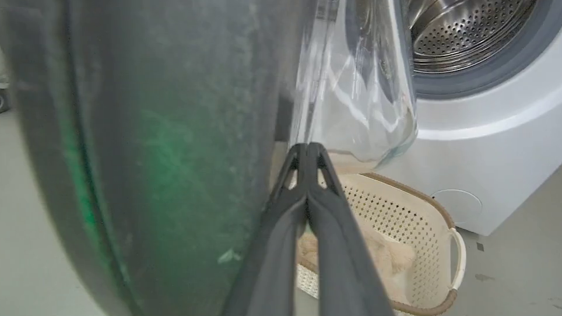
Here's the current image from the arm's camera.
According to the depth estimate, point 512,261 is 0.618 m from the camera.
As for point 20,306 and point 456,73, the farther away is point 20,306.
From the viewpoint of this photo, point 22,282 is 0.560 m away.
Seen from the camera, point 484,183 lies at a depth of 0.533 m.
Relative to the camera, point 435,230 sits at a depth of 0.528 m.
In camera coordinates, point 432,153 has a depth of 0.539 m.
